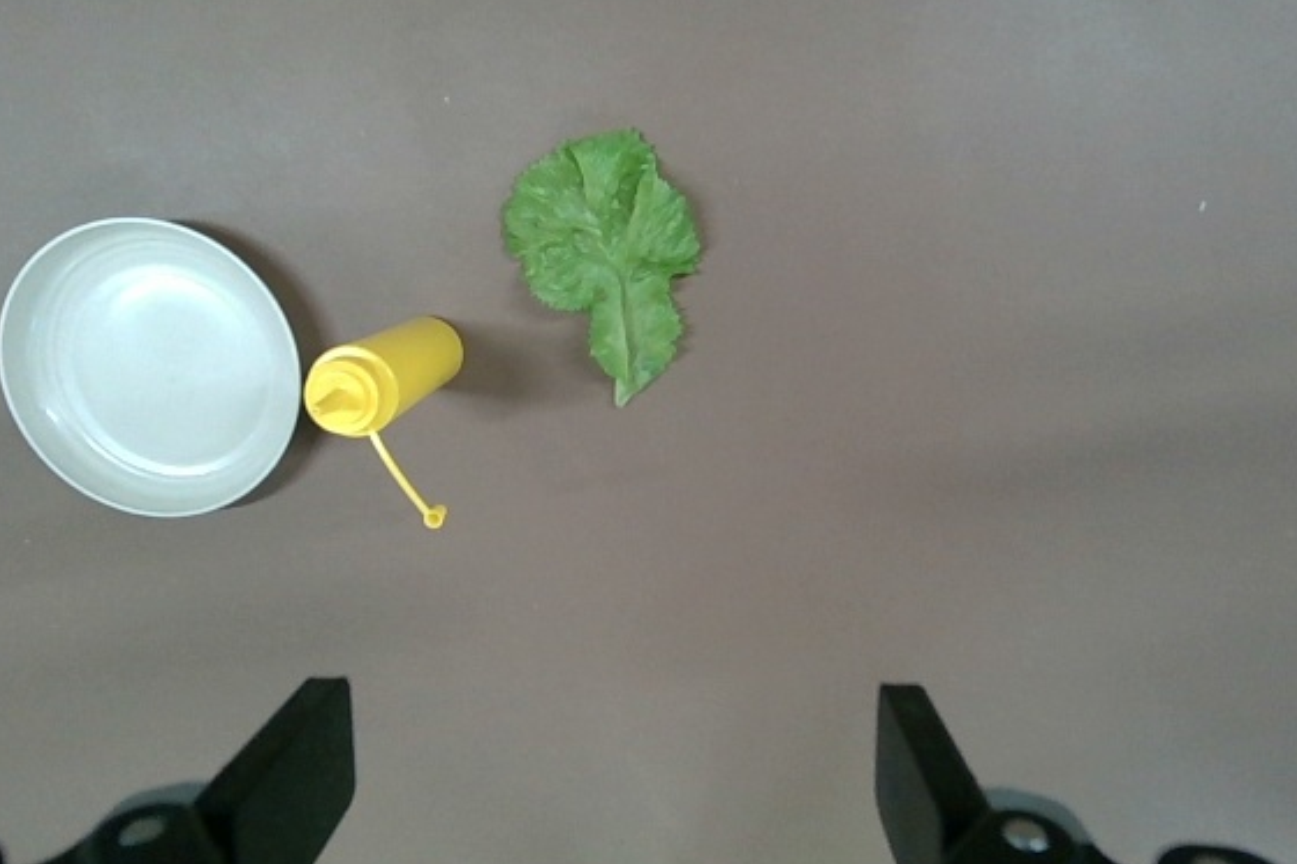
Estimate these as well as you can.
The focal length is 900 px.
Do you know how wide the green lettuce leaf seen at <601, 235> is, in cm? Answer: The physical width of the green lettuce leaf seen at <601, 235> comes out to 11 cm.
How long would a straight line from the green lettuce leaf seen at <601, 235> to the yellow squeeze bottle seen at <364, 381> be, in cm? Answer: From the green lettuce leaf seen at <601, 235> to the yellow squeeze bottle seen at <364, 381> it is 18 cm.
Estimate the distance between the camera and the yellow squeeze bottle seen at <364, 381>. Use cm. Answer: The yellow squeeze bottle seen at <364, 381> is at a depth of 46 cm.
